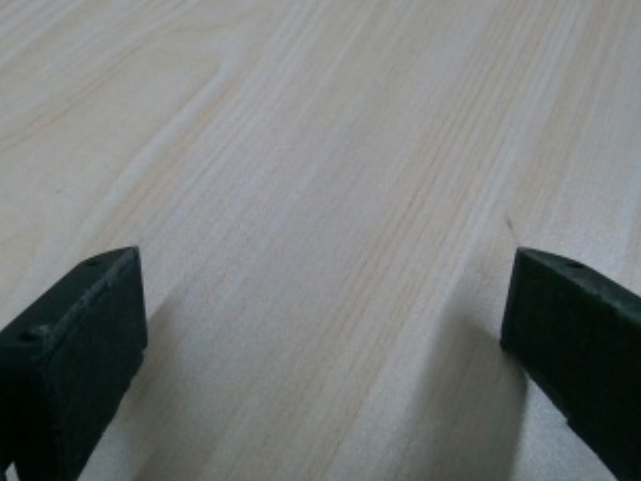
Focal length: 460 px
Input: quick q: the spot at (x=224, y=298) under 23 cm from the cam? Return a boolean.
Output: true
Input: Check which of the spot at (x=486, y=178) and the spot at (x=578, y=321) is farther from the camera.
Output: the spot at (x=486, y=178)
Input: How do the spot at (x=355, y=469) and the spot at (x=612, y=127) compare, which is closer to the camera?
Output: the spot at (x=355, y=469)
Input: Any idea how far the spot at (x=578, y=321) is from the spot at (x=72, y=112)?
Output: about 13.6 cm
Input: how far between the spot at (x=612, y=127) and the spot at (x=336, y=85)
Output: about 8.2 cm
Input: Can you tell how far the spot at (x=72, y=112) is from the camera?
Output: about 13.0 cm
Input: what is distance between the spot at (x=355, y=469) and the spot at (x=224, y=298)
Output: about 4.6 cm
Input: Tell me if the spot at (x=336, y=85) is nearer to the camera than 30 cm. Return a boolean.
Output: true
